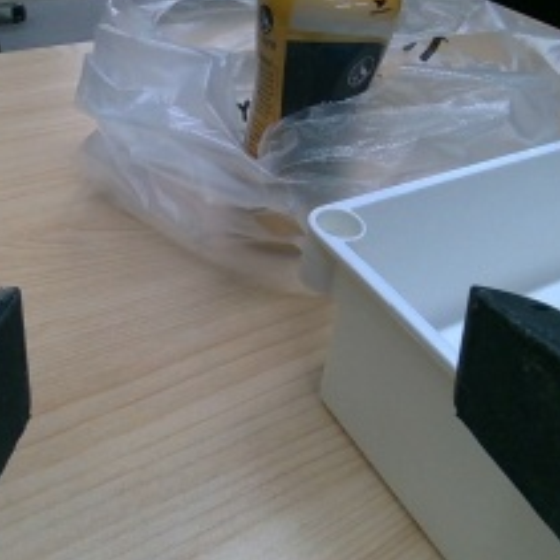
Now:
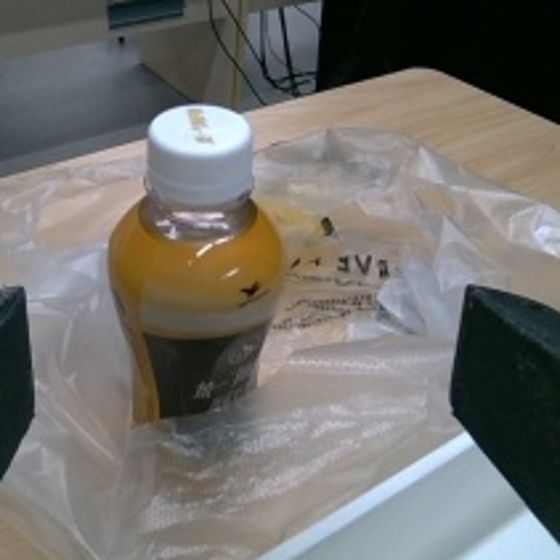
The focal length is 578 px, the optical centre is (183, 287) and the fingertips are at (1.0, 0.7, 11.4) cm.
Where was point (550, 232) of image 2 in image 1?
out of view
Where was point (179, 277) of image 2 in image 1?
out of view
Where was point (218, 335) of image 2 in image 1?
[350, 41]
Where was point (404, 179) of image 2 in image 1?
[471, 24]
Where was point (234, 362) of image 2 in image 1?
[351, 84]
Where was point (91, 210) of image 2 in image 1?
[198, 34]
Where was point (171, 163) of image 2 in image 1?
out of view
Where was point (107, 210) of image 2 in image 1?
[211, 36]
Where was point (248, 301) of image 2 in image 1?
[377, 11]
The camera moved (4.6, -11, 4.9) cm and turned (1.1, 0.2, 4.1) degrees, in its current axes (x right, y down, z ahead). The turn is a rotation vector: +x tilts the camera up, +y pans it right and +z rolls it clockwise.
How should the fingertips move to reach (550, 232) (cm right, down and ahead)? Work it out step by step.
Same point in image 1: out of view, so can't triangulate
Depth by eye ~ 28.3 cm
Right of the camera = (x - centre x) * depth / focal length = (550 - 183) * 28.3 / 578 = 18.0 cm
Down from the camera = (y - centre y) * depth / focal length = (232 - 287) * 28.3 / 578 = -2.7 cm
From the fingertips = (right, down, depth) - fingertips = (18.0, -2.7, 28.3) - (1.0, 0.7, 11.4) = (17.0, -3.4, 16.9) cm
Between the fingers? no
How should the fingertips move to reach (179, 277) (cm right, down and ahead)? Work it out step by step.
Same point in image 1: out of view, so can't triangulate
Depth by eye ~ 16.8 cm
Right of the camera = (x - centre x) * depth / focal length = (179 - 183) * 16.8 / 578 = -0.1 cm
Down from the camera = (y - centre y) * depth / focal length = (277 - 287) * 16.8 / 578 = -0.3 cm
From the fingertips = (right, down, depth) - fingertips = (-0.1, -0.3, 16.8) - (1.0, 0.7, 11.4) = (-1.1, -1.0, 5.4) cm
Between the fingers? no
